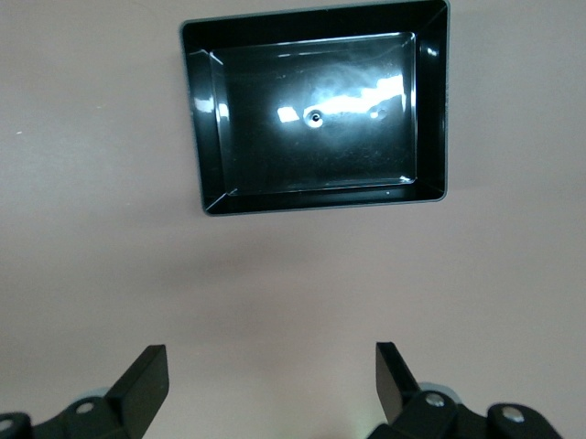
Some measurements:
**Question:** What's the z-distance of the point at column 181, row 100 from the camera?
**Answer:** About 21 inches.

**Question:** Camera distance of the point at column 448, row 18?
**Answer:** About 16 inches.

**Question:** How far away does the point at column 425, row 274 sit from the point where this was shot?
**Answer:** About 23 inches.

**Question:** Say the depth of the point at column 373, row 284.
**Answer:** About 23 inches.

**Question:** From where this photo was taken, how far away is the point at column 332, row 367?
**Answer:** About 25 inches.

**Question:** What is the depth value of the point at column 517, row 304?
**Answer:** About 23 inches.

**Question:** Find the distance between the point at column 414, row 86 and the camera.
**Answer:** About 20 inches.

